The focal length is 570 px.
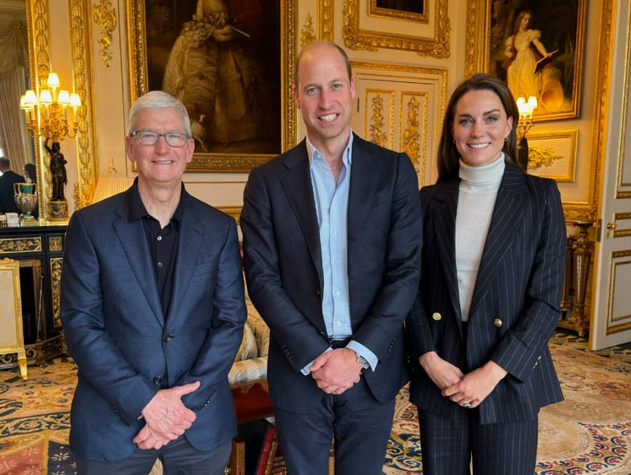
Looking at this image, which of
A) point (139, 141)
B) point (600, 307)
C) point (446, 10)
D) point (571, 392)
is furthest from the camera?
point (446, 10)

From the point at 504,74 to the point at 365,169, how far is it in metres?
5.44

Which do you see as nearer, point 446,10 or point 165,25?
point 165,25

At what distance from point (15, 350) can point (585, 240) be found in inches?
201

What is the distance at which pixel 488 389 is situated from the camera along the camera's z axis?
1602 mm

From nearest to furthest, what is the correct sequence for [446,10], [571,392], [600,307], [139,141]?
[139,141]
[571,392]
[600,307]
[446,10]

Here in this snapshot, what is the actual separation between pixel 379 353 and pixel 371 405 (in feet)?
0.56

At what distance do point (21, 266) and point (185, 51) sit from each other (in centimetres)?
254

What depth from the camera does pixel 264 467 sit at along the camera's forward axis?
88.1 inches

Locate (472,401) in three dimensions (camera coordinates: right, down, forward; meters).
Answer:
(0.44, 0.46, 1.61)

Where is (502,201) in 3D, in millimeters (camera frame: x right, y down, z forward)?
(527, -101, 1673)

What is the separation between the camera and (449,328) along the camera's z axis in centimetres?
171

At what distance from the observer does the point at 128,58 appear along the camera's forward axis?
17.3 feet

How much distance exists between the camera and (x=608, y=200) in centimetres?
499

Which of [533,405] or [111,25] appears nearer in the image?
[533,405]

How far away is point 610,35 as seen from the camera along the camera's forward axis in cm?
500

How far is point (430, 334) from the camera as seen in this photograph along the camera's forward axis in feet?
5.70

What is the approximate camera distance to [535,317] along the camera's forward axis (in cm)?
164

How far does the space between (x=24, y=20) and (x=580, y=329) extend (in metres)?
5.73

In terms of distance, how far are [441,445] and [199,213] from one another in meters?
0.99

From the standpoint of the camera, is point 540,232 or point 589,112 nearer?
point 540,232

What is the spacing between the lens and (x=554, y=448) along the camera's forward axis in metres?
3.27

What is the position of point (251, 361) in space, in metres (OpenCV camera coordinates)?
(-0.29, 0.57, 2.60)
